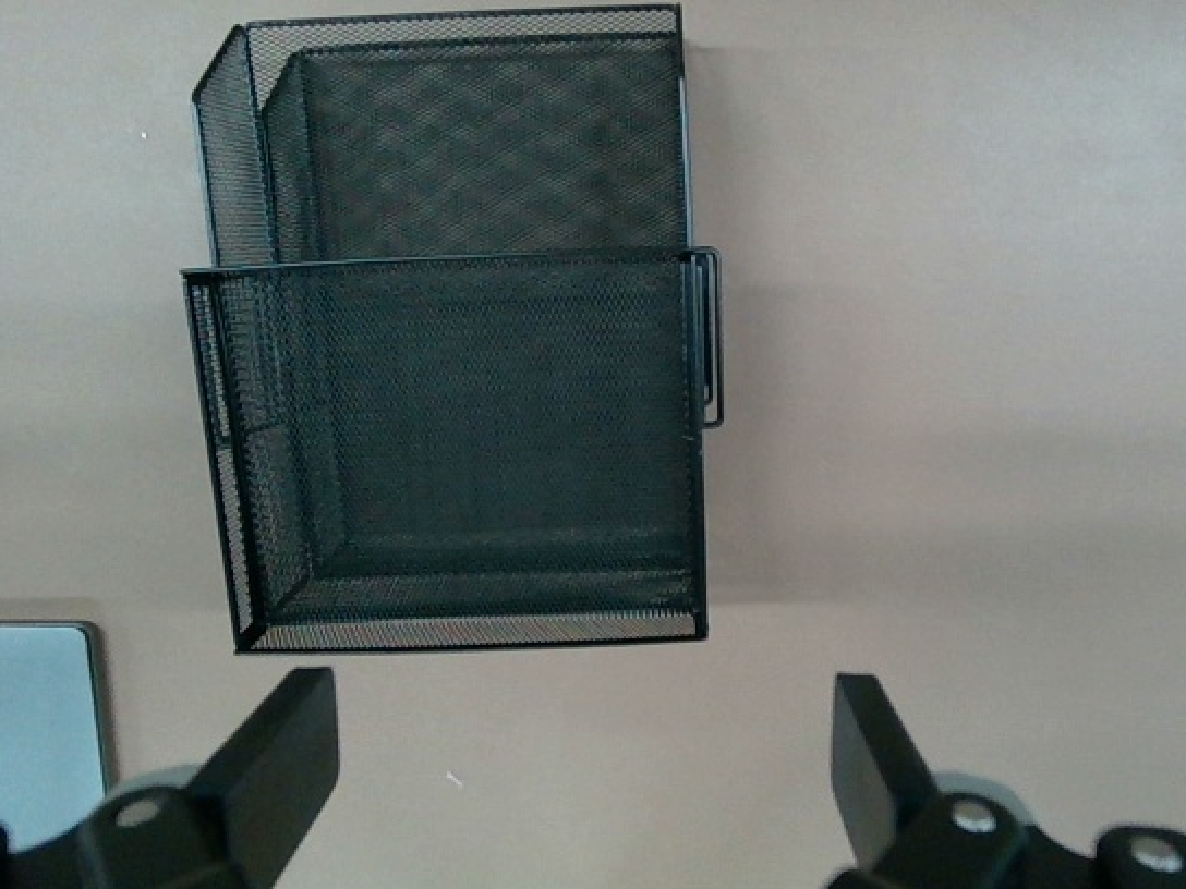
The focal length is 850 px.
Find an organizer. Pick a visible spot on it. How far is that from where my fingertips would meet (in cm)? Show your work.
Where the fingertips would meet: at (593, 693), depth ≈ 16.4 cm
Organizer: at (456, 308), depth ≈ 55.1 cm
Forward = object depth - fingertip depth = 55.1 - 16.4 = 38.7 cm
Right of the fingertips ≈ -11.4 cm
Down from the fingertips ≈ -11.1 cm
Distance = √(forward² + right² + down²) = √(38.7² + (-11.4)² + (-11.1)²) = 41.8 cm
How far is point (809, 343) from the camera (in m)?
0.557
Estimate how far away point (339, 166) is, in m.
0.539
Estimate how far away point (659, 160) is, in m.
0.537
